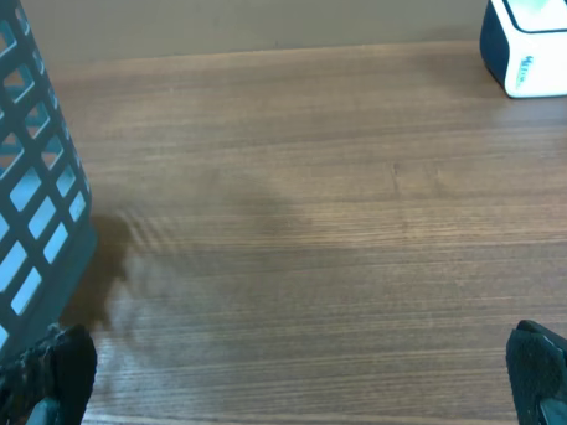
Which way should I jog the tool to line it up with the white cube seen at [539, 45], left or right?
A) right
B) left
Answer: A)
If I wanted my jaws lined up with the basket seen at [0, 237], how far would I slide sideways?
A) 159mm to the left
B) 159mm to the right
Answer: A)
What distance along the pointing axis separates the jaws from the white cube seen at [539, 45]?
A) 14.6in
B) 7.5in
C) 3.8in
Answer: A)
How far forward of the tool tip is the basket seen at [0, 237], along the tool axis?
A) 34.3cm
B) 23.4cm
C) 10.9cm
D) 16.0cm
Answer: C)
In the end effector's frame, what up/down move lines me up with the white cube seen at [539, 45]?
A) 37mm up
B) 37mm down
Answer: A)
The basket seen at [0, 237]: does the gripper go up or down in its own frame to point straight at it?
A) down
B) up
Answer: A)
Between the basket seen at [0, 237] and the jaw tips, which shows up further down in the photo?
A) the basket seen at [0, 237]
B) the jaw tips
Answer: B)
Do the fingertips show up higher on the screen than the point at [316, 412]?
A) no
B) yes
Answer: B)
